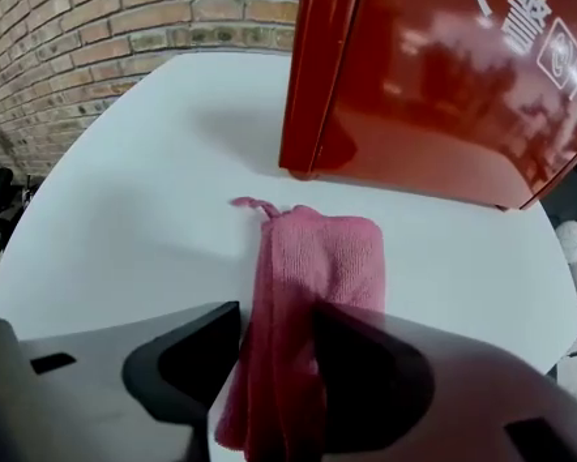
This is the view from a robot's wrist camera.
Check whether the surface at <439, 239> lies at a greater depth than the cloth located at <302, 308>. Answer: Yes.
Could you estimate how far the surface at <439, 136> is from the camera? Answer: Roughly 0.104 metres.
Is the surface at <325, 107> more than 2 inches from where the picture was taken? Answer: Yes.
